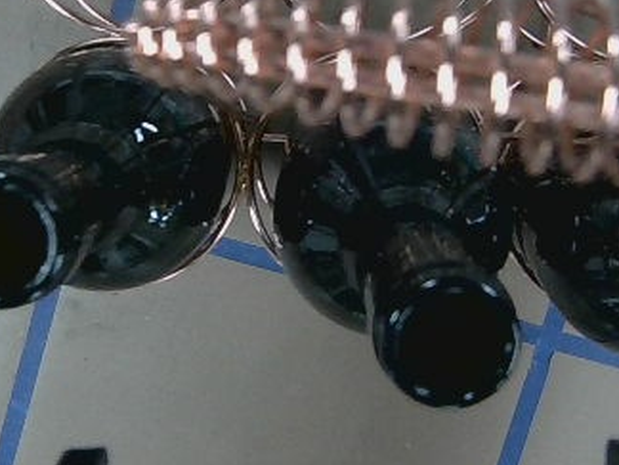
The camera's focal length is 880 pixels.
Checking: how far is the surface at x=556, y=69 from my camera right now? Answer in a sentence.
The distance between the lens and the surface at x=556, y=69 is 13.2 centimeters.
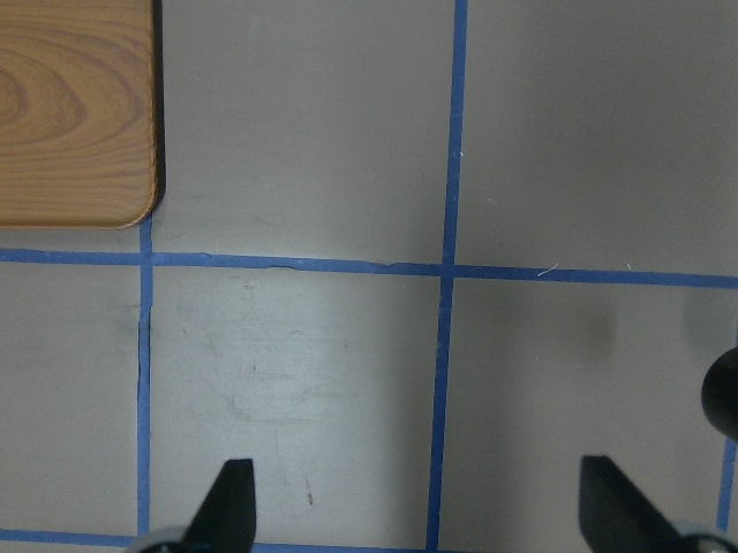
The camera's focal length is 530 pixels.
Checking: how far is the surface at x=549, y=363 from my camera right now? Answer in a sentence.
The distance between the lens and the surface at x=549, y=363 is 43.1 centimeters.
